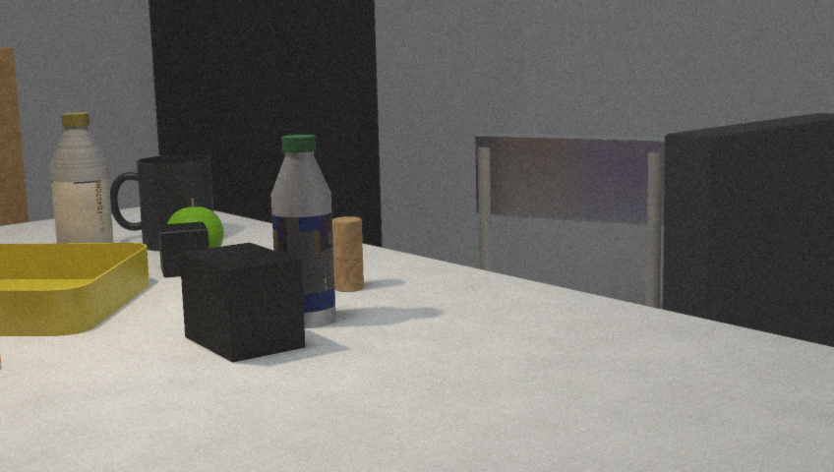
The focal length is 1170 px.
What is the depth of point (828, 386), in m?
0.866
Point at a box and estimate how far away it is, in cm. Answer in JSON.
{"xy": [243, 300], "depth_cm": 96.2}
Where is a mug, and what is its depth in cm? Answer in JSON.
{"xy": [164, 192], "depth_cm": 141.4}
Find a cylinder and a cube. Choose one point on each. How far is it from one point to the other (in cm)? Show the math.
Cylinder: pixel (348, 254), depth ≈ 118.9 cm
Cube: pixel (179, 242), depth ≈ 128.1 cm
Gap in the image plane ≈ 19.1 cm
Depth gap = 128.1 - 118.9 = 9.2 cm
Distance = √(gap in the image plane² + depth gap²) = √(19.1² + 9.2²) = 21.2 cm
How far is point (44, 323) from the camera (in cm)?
105.8
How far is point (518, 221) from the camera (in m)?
4.638
